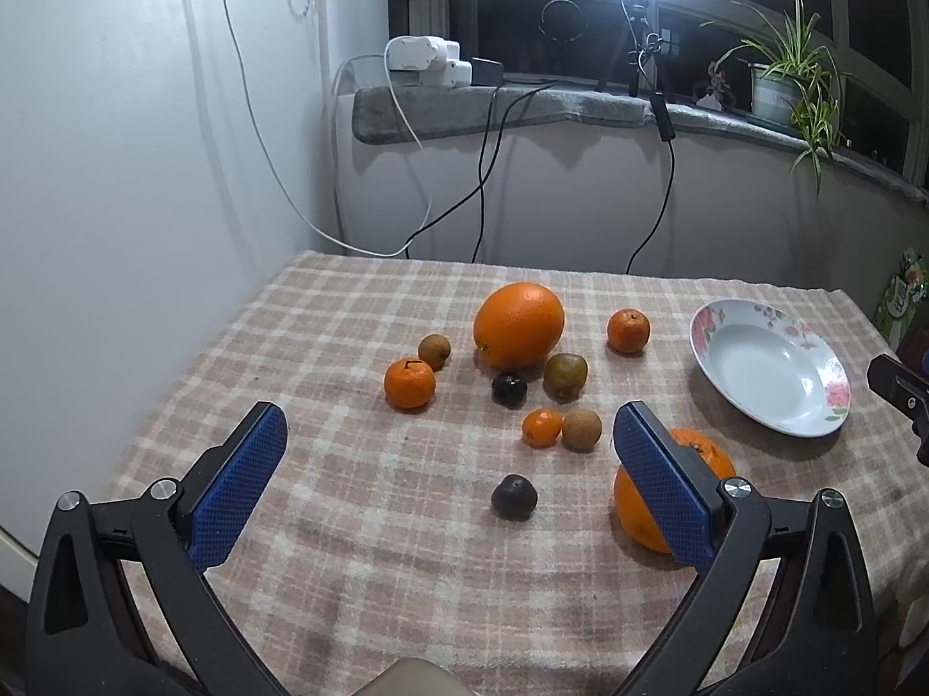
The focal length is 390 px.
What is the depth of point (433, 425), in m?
0.259
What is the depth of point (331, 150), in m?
0.564
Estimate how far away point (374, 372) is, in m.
0.304
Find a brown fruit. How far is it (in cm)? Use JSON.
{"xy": [580, 427], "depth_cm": 22.8}
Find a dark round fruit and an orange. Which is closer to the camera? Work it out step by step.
Dark round fruit: pixel (513, 499), depth ≈ 19.1 cm
Orange: pixel (520, 320), depth ≈ 27.8 cm
Comparison: 19.1 < 27.8
Closer to the camera: dark round fruit
